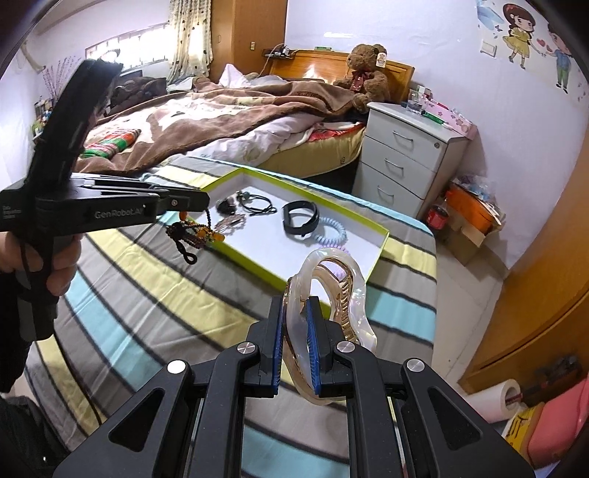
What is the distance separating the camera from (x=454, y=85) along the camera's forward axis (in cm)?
75.0

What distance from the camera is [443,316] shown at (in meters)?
0.782

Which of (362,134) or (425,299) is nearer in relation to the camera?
(425,299)

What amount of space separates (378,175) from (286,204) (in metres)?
0.821

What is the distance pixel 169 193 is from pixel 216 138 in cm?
64.5

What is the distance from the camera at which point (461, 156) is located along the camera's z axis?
0.881 m

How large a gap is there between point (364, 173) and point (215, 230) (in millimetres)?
939

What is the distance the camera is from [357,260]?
0.983 feet

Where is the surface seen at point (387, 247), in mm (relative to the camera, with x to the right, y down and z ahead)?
(142, 0, 320)

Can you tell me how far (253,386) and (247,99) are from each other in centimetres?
135.9

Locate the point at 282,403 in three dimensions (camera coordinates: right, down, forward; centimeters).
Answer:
(-0.9, 14.7, 17.5)

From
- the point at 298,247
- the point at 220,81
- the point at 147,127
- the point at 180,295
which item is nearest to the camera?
the point at 180,295

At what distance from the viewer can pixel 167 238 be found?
0.304 metres

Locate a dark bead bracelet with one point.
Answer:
(191, 234)

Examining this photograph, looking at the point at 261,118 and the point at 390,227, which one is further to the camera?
the point at 261,118

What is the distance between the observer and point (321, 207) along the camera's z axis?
0.344 m

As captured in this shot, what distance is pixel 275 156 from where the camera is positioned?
81.1 cm

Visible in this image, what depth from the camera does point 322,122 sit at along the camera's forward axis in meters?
0.941

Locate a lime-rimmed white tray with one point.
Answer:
[379, 250]

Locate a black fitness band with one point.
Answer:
(300, 219)
